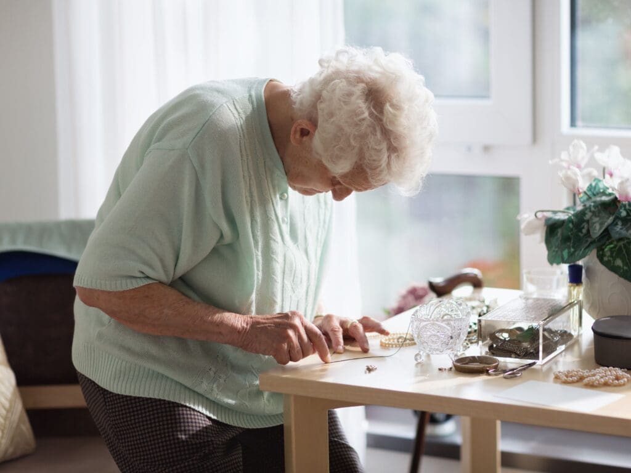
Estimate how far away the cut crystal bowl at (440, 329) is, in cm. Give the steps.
Edges: (450, 297), (450, 361)
Real size ≈ 10.6 cm
Size in the image = 361 − 297 = 64 px
Focal length ≈ 1550 px
Distance = focal length × real size ÷ size in the image = 1550 × 10.6 ÷ 64 = 256.7 cm
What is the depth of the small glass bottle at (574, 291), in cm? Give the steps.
Edges: (579, 263), (579, 327)
Real size ≈ 11.8 cm
Size in the image = 327 − 263 = 64 px
Distance = focal length × real size ÷ size in the image = 1550 × 11.8 ÷ 64 = 285.8 cm
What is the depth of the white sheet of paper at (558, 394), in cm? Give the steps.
Edges: (494, 394), (622, 396)
Real size ≈ 19.8 cm
Size in the image = √((622 − 494)² + (396 − 394)²) = 128 px
Distance = focal length × real size ÷ size in the image = 1550 × 19.8 ÷ 128 = 239.8 cm
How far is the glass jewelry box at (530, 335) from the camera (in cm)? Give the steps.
Edges: (478, 325), (580, 333)
Real size ≈ 17.1 cm
Size in the image = √((580 − 478)² + (333 − 325)²) = 102 px
Distance = focal length × real size ÷ size in the image = 1550 × 17.1 ÷ 102 = 259.9 cm
